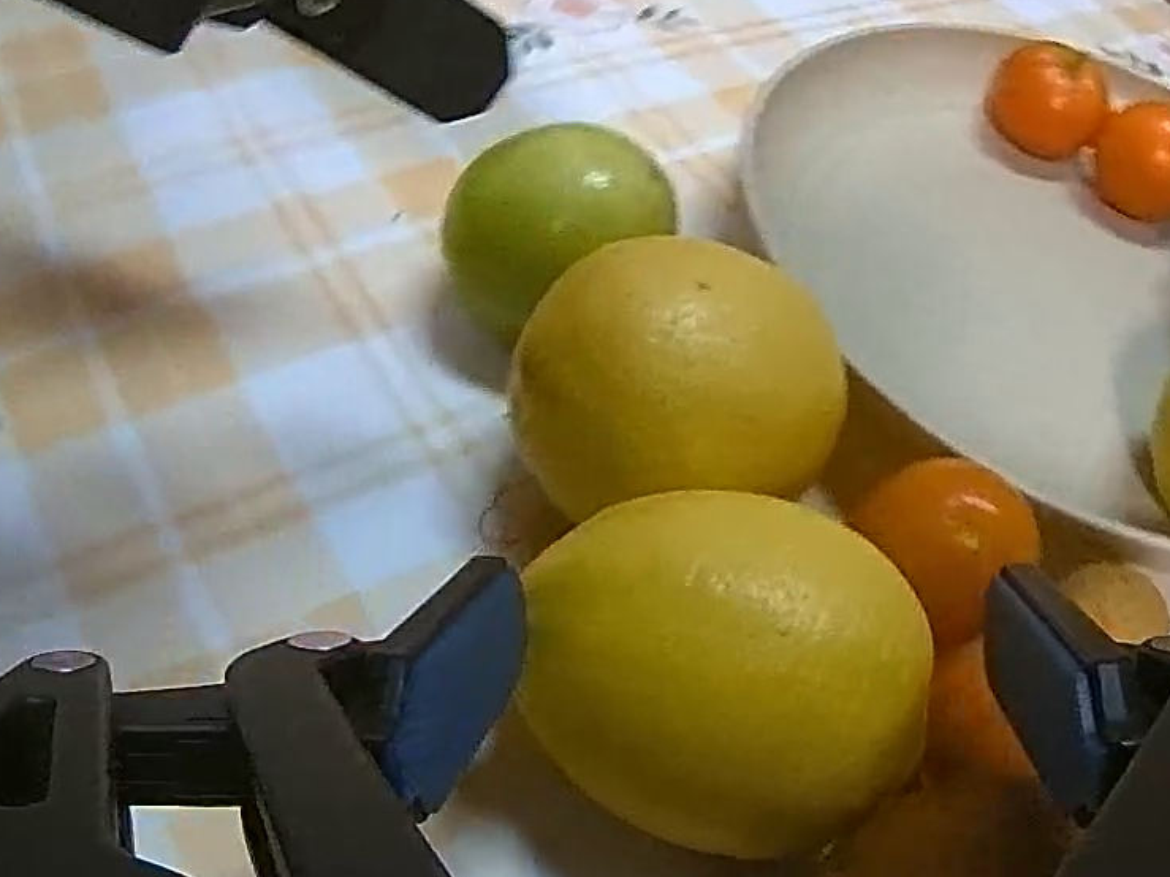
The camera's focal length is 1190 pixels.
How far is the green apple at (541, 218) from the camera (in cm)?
24.1
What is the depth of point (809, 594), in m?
0.14
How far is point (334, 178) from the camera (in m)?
0.28
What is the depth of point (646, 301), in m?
0.20
